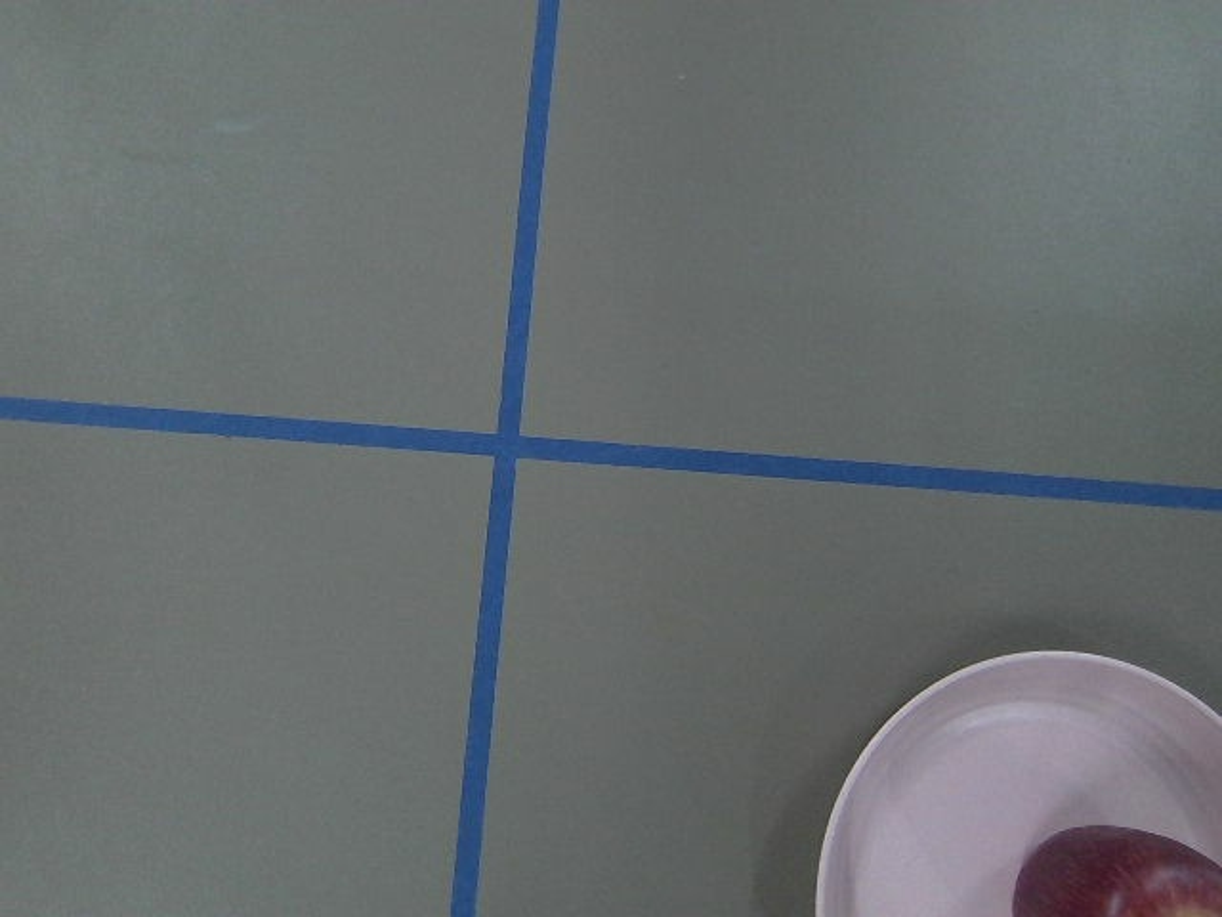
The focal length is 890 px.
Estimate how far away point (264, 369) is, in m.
0.40
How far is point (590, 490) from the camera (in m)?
0.39
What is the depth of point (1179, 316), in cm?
41.1
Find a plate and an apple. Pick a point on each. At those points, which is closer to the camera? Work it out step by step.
Plate: at (1024, 746), depth: about 37.3 cm
Apple: at (1096, 870), depth: about 31.5 cm
Comparison: 31.5 < 37.3
Closer to the camera: apple
